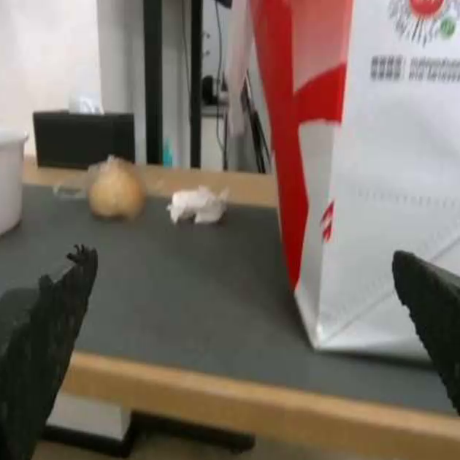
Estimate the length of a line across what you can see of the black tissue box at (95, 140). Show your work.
Actual size: about 22.8 cm
Edges: (35, 140), (133, 140)
Size in pixels = 133 - 35 = 98 px
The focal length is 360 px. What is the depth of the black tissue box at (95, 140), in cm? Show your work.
Depth = focal length * actual size / size in pixels = 360 * 22.8 / 98 = 83.8 cm
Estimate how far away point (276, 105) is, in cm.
31.2
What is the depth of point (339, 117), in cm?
25.9
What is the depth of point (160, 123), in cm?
106.1
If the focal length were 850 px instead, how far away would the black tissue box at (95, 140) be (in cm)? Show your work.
Depth = focal length * actual size / size in pixels = 850 * 22.8 / 98 = 197.8 cm
